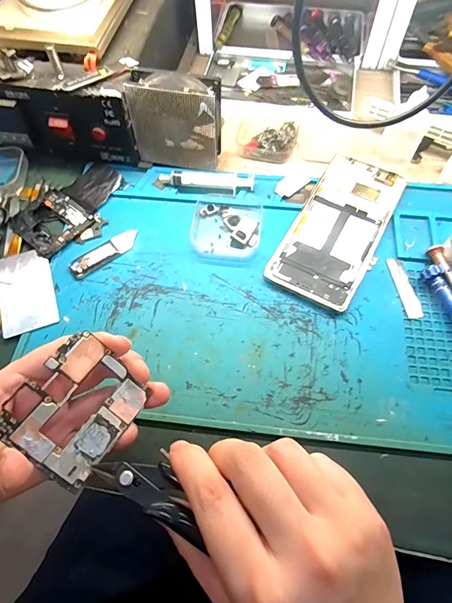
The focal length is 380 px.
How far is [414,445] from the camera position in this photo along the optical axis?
0.871ft

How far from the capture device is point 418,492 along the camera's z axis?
0.833 feet

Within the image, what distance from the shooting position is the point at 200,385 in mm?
290

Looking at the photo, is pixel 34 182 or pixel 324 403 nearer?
pixel 324 403

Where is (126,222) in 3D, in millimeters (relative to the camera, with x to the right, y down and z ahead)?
(-96, -76, 364)

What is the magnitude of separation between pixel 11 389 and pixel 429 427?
28.0 centimetres

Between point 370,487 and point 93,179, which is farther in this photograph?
point 93,179

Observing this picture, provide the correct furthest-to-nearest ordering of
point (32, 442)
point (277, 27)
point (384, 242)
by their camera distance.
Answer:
point (277, 27) → point (384, 242) → point (32, 442)

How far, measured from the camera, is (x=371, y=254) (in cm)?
33.1

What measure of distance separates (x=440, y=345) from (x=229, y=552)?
0.233m

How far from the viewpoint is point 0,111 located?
1.160 ft

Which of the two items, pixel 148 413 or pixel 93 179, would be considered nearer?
pixel 148 413

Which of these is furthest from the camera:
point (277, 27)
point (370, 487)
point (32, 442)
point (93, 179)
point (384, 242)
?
point (277, 27)

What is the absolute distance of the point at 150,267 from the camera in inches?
13.37

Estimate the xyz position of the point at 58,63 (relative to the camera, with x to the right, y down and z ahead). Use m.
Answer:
(-0.143, -0.204, 0.323)

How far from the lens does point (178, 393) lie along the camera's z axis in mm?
287

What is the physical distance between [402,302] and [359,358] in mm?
64

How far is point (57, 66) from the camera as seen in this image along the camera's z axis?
324 mm

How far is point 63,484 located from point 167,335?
138 millimetres

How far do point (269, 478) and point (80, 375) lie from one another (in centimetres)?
11.4

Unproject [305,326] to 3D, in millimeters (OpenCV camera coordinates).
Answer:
(66, 21, 310)

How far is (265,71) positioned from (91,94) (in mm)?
236

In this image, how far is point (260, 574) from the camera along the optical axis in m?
0.147
